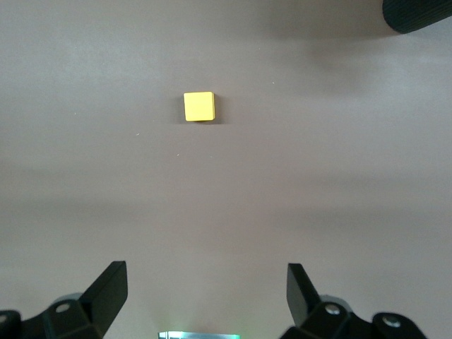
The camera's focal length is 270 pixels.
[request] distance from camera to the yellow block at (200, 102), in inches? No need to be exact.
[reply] About 19 inches.
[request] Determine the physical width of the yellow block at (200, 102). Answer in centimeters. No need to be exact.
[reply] About 5 centimeters.
